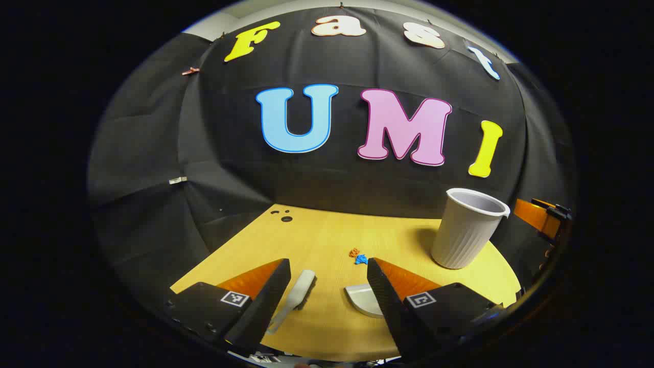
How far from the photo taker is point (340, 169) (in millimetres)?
667

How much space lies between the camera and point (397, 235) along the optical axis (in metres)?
0.602

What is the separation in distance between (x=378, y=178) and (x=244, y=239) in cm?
60.5

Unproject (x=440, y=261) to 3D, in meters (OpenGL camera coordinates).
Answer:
(0.378, -0.285, -0.393)

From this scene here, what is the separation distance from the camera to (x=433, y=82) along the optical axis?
40.4 centimetres

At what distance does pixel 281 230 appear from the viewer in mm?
637

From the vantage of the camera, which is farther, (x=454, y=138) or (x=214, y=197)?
(x=214, y=197)

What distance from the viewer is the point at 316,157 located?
0.664m

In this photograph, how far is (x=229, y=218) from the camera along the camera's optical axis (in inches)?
30.82

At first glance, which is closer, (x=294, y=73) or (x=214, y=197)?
(x=294, y=73)

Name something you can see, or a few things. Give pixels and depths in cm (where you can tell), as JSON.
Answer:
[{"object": "garbage bin", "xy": [467, 230]}, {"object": "table", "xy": [327, 240], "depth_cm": 58.1}, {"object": "trash", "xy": [359, 257], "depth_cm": 46.5}, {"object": "small broom", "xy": [296, 296], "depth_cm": 28.8}, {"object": "dustpan", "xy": [361, 299], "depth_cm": 30.0}]

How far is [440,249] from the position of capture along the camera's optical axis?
1.316ft

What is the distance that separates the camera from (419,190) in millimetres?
625

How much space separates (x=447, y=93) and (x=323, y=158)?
0.620m

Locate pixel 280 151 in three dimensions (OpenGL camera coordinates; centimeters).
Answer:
(-20.3, 17.6, -68.4)

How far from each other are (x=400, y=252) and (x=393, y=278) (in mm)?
481

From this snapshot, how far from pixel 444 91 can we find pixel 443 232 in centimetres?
59.6
